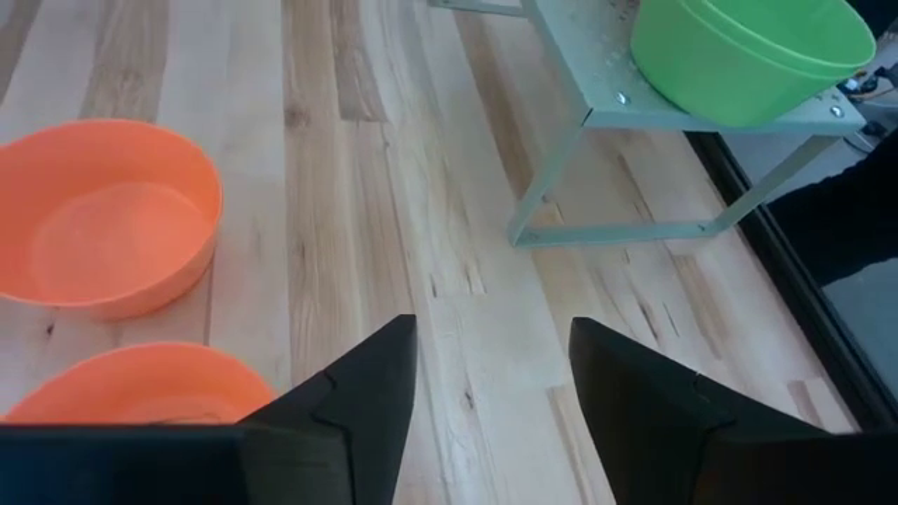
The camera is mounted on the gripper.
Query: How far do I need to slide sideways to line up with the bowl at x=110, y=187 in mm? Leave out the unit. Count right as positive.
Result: -226
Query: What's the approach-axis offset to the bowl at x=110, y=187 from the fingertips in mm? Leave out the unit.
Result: 185
